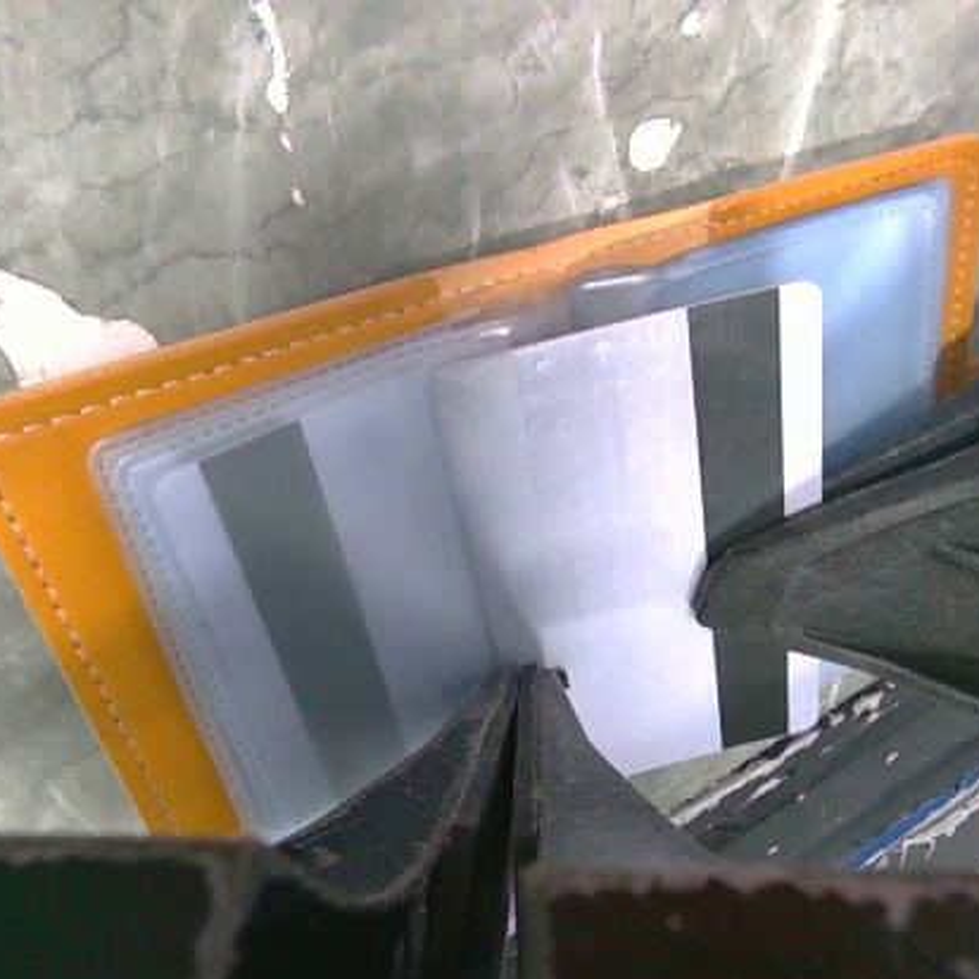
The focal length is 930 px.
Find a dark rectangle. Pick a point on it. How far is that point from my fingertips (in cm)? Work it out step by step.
Where the fingertips would meet: pixel (561, 694), depth ≈ 14.9 cm
Dark rectangle: pixel (262, 481), depth ≈ 11.6 cm
Ahead = object depth - fingertip depth = 11.6 - 14.9 = -3.3 cm
Right of the fingertips ≈ -3.8 cm
Down from the fingertips ≈ -3.1 cm
Distance = √(ahead² + right² + down²) = √((-3.3)² + (-3.8)² + (-3.1)²) = 5.9 cm
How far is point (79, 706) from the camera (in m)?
0.12
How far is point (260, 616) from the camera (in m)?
0.12
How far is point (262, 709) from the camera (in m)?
0.13
